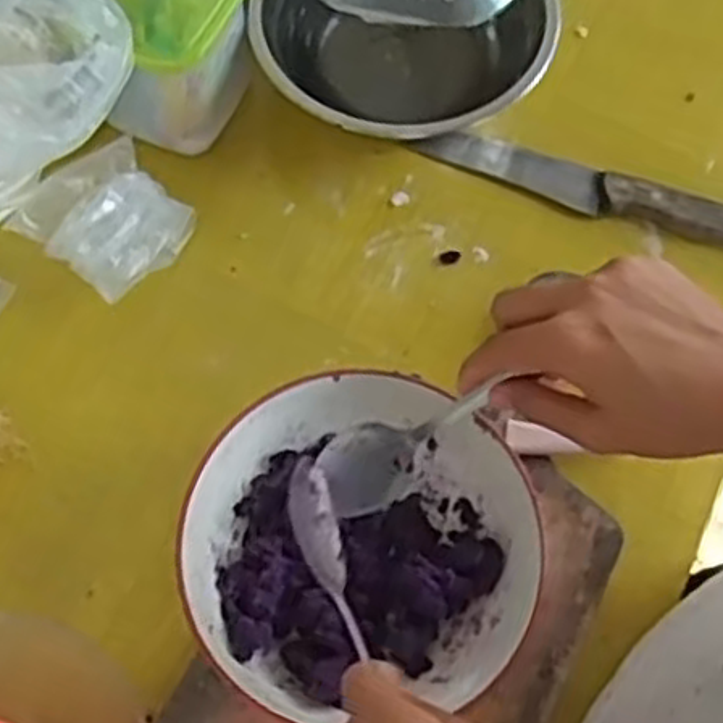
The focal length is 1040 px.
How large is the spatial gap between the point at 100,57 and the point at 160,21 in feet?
0.17

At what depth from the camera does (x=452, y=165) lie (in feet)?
2.21

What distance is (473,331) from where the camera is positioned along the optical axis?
635mm

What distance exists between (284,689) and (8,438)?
0.21m

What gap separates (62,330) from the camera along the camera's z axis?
1.988 feet

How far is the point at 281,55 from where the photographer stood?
64.5 centimetres

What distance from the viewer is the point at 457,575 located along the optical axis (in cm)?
52.5

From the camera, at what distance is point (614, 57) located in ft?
2.34

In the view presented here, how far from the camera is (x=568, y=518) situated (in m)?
0.57

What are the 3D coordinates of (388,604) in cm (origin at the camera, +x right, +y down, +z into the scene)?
(1.3, 11.9, 53.1)

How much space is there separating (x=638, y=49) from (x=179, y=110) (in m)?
0.32

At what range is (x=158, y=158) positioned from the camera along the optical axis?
66.6 cm

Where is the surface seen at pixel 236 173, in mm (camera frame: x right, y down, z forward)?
(-81, -124, 672)

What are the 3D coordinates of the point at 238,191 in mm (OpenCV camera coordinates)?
(-79, -111, 666)

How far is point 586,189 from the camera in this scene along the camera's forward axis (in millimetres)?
661

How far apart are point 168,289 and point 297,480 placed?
20.4 centimetres

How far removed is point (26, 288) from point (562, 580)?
1.147 ft

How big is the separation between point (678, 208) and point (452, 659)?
0.32 m
